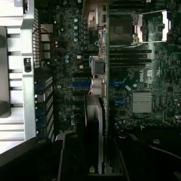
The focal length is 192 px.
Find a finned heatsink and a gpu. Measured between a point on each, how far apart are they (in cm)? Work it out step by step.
Finned heatsink: pixel (142, 101), depth ≈ 41.5 cm
Gpu: pixel (98, 70), depth ≈ 14.3 cm
Gap in the image plane ≈ 13.7 cm
Depth gap = 41.5 - 14.3 = 27.2 cm
Distance = sqrt(gap in the image plane^2 + depth gap^2) = sqrt(13.7^2 + 27.2^2) = 30.5 cm
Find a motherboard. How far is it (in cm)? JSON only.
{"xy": [147, 74], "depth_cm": 41.7}
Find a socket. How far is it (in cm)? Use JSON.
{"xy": [149, 26], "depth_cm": 41.0}
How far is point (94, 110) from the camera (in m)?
0.13
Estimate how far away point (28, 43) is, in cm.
26.2
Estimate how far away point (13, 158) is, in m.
0.08
